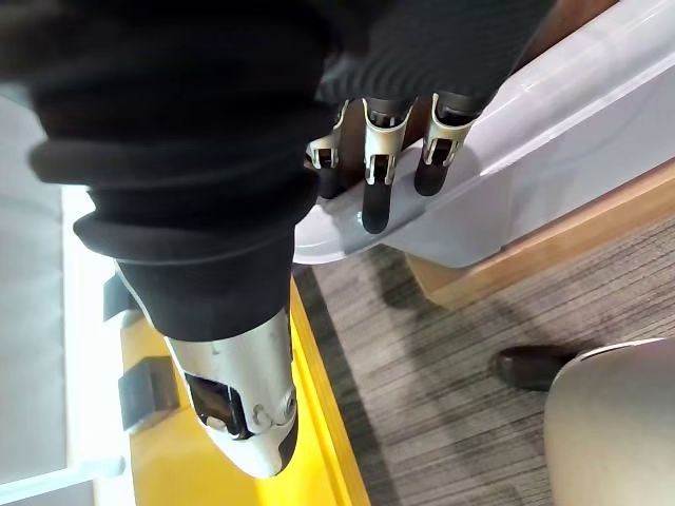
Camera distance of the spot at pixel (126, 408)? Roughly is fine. 60 cm
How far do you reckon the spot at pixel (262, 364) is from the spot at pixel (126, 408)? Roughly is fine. 69 cm
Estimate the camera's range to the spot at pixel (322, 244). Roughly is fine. 17 cm
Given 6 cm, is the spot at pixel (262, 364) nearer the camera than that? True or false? false
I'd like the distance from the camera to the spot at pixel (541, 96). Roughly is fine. 13 cm
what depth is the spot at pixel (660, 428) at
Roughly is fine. 12 cm
